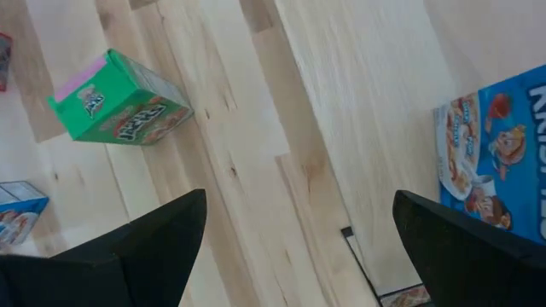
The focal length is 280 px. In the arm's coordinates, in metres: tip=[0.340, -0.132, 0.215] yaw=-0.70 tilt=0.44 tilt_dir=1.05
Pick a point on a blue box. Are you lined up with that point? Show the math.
Blue box: pixel (494, 158)
Where the gripper would land: (301, 185)
Gap right in the image ≈ 0.085 m
Gap up in the image ≈ 0.018 m
Image right, in the arm's axes = (cos(yaw), sin(yaw)) = (cos(-0.70), sin(-0.70)) = (0.765, -0.644)
Image up, in the arm's axes = (-sin(yaw), cos(yaw)) = (0.644, 0.765)
Move = gap right × image right + gap up × image up = 0.085 × (0.765, -0.644) + 0.018 × (0.644, 0.765) = (0.077, -0.041) m
Goal = tip + move = (0.340, -0.132) + (0.077, -0.041) = (0.417, -0.173) m
Length of the move = √(0.077² + (-0.041)²) = 0.087 m
Lined up (within 0.02 m)? 0.087 ≥ 0.02, so no
